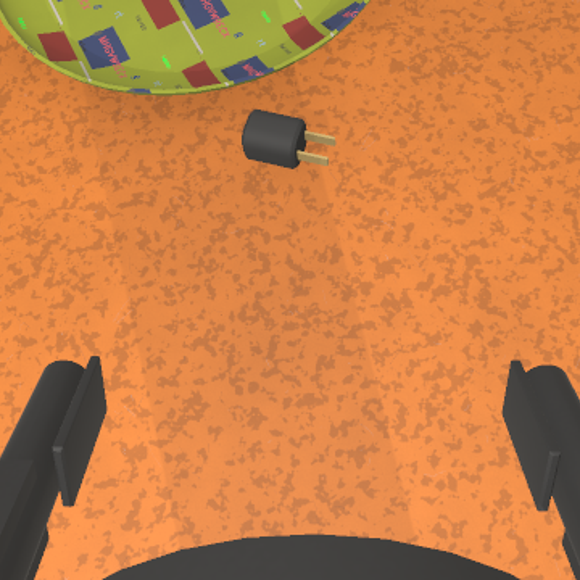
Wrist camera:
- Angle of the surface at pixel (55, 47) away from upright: 65 degrees
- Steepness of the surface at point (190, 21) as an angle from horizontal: 0 degrees
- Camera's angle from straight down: 25 degrees
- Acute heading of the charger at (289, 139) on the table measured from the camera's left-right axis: 18 degrees
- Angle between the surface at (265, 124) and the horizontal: 1 degree
